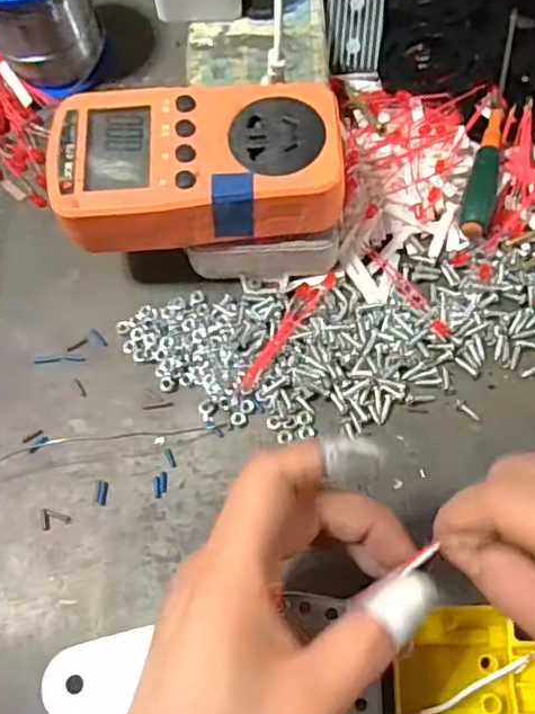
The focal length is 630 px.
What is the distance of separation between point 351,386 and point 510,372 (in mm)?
80

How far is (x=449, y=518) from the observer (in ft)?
0.633

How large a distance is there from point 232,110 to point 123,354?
0.124m

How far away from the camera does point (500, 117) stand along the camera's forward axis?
34.5 centimetres

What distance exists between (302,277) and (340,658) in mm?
199

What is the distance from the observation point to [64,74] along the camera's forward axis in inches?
15.23

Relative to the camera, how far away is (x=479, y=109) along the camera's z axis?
1.159 feet

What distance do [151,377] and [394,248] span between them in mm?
142

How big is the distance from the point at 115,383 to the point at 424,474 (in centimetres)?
15.6

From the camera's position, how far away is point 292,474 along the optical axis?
19.0 cm

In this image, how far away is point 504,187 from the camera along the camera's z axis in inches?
13.32

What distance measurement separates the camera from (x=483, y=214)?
1.046 feet

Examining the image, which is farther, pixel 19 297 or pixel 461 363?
pixel 19 297

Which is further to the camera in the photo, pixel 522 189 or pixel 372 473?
pixel 522 189

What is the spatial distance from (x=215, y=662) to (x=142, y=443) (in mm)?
149

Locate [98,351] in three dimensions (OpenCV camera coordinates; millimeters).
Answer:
(-84, -2, 321)

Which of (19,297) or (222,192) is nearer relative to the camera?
(222,192)

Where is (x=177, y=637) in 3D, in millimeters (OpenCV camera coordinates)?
(-26, 81, 174)

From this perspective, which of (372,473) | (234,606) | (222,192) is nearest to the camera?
(234,606)

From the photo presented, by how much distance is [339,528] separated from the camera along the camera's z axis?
20.5cm

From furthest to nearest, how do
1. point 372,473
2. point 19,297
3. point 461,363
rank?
point 19,297 → point 461,363 → point 372,473

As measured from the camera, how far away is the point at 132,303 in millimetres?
329

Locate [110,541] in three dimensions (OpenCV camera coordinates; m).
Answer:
(-0.071, 0.084, 0.280)
